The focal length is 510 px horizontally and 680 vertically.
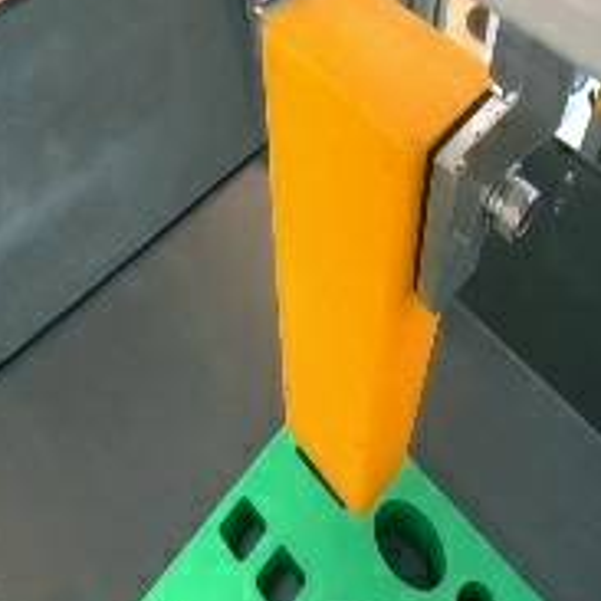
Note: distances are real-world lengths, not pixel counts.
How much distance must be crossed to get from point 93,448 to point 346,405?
0.341 meters

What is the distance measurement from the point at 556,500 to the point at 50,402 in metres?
0.436

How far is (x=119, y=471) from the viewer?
43.6 cm

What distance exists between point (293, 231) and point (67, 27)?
465mm

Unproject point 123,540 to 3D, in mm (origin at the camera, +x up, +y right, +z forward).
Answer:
(-142, -139, 410)

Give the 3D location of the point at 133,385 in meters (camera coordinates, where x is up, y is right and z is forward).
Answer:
(-0.058, -0.149, 0.471)

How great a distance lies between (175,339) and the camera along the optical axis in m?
0.490

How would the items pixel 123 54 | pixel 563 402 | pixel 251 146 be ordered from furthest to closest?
pixel 251 146, pixel 123 54, pixel 563 402

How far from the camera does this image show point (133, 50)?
53.8 centimetres

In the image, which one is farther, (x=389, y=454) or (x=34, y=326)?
(x=34, y=326)

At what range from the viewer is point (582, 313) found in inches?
15.29

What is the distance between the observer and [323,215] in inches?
5.26

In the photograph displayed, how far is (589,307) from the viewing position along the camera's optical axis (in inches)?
15.04

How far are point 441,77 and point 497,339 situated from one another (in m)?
0.389

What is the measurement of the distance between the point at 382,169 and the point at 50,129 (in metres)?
0.486

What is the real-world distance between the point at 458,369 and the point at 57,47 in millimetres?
443

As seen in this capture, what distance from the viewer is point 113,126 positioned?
20.88 inches

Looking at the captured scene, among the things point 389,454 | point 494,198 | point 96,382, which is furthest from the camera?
point 96,382

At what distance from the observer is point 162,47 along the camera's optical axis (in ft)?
1.806

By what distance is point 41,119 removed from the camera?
1.655 feet

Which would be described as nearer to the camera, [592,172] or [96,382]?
[592,172]

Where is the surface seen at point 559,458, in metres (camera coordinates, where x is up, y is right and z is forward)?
(-0.098, 0.215, 0.407)

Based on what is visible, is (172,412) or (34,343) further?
(34,343)
